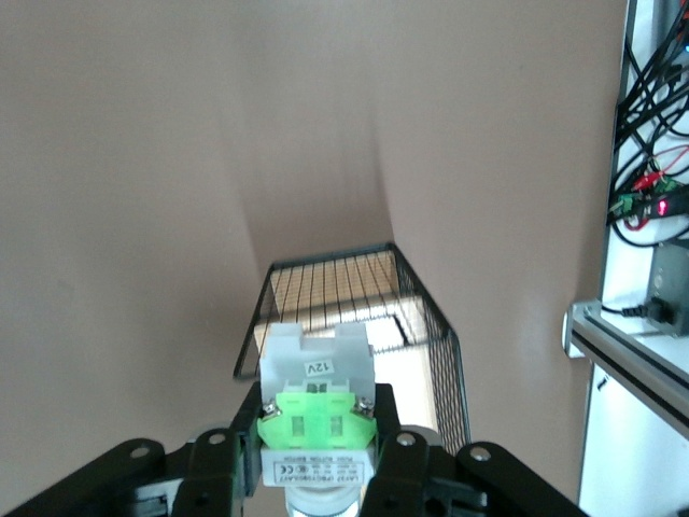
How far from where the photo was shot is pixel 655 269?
1.828 ft

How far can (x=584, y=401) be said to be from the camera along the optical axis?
0.612 metres

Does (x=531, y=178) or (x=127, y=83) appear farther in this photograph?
(x=531, y=178)

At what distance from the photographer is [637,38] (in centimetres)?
47.5

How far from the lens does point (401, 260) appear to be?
1.499ft

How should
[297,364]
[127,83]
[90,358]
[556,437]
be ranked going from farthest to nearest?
[556,437] > [90,358] > [127,83] > [297,364]

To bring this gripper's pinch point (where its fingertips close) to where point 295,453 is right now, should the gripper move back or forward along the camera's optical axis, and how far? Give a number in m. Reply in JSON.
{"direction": "back", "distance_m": 0.035}

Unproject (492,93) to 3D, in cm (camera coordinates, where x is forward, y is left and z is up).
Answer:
(47.7, -16.6, 19.5)

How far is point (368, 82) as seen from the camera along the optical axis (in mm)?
465

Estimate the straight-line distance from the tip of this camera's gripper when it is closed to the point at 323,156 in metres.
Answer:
0.371

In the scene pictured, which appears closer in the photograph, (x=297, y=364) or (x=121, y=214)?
(x=297, y=364)

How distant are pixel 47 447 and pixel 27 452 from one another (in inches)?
1.12

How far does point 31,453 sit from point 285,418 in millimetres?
647

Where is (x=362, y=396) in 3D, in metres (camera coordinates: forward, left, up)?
(0.132, -0.005, -0.042)

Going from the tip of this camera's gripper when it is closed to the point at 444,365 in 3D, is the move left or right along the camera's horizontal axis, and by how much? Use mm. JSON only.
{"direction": "right", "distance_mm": 93}

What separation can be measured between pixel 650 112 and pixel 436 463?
0.555 meters

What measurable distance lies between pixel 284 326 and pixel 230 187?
0.379 metres

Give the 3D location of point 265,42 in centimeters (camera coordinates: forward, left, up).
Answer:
(44.6, 8.9, 23.7)

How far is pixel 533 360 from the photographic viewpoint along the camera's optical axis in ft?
1.918

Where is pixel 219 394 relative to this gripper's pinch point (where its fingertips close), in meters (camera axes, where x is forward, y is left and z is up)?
(0.401, 0.165, -0.117)

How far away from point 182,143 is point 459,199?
0.331m

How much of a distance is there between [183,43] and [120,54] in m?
0.068

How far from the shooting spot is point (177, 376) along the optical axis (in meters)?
0.553

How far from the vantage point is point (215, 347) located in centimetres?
54.5

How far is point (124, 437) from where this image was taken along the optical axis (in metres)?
0.575

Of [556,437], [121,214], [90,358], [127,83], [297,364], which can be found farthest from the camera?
[556,437]
